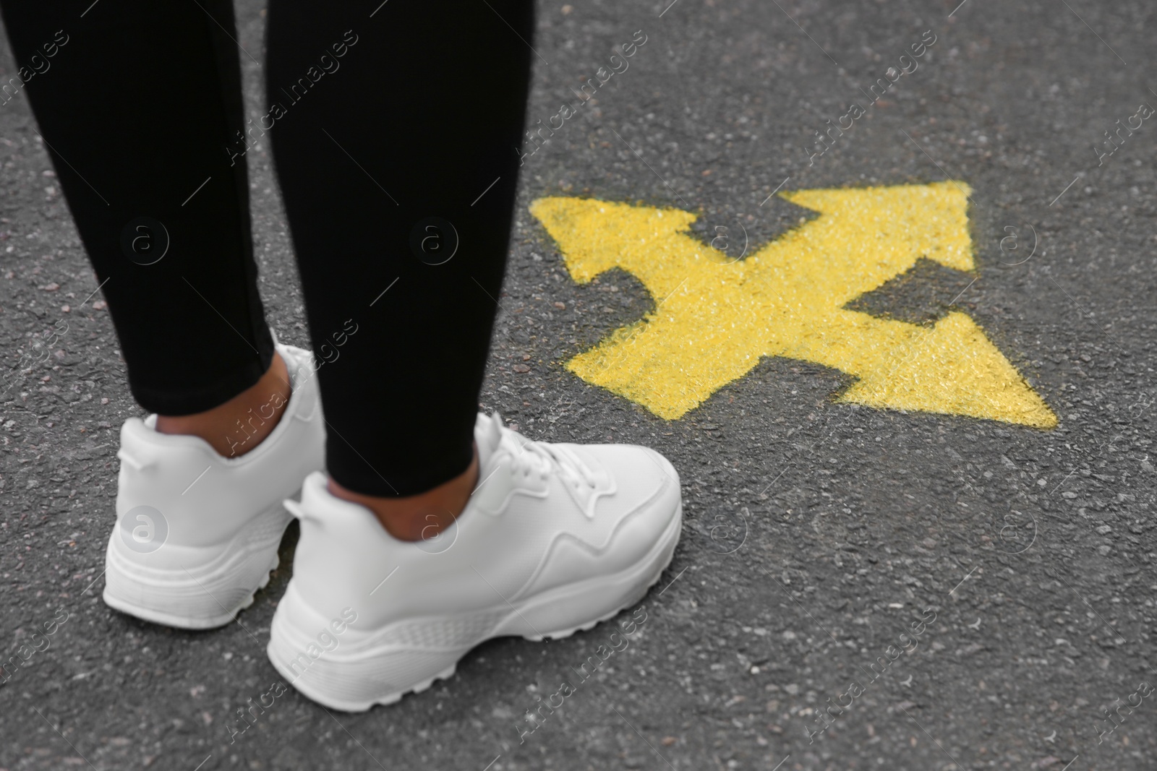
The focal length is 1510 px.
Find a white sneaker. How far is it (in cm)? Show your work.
Pixel: (474, 568)
Endpoints: (269, 647), (678, 488)
Size in the image = sqrt((678 - 269)^2 + (647 - 488)^2) = 439 px
Actual size: about 23.8 cm
Depth = focal length * actual size / size in the image = 1510 * 23.8 / 439 = 81.9 cm
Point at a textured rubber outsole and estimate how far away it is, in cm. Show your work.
Pixel: (419, 658)
Endpoints: (291, 682), (669, 564)
Size in the image = sqrt((669 - 291)^2 + (682 - 564)^2) = 396 px
Actual size: about 21.4 cm
Depth = focal length * actual size / size in the image = 1510 * 21.4 / 396 = 81.6 cm
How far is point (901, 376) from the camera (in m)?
1.10
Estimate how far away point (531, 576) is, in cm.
83.7
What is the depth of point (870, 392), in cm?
108.2
